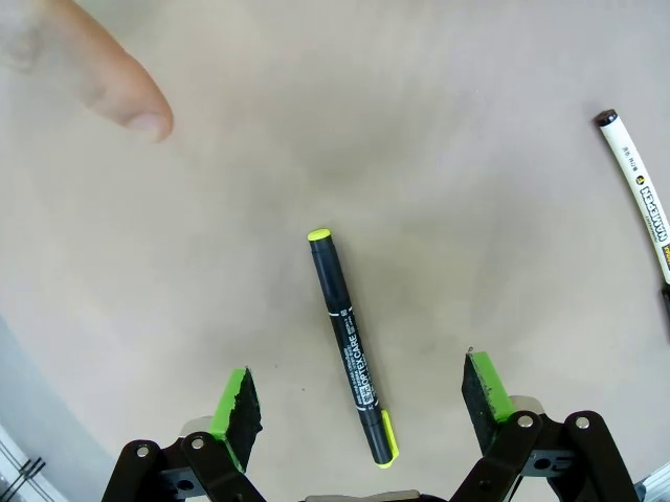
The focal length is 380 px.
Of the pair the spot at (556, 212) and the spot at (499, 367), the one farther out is the spot at (499, 367).
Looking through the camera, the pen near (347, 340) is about 159 millimeters away.
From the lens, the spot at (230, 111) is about 144 millimeters away.
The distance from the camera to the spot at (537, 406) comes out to 99 millimeters.
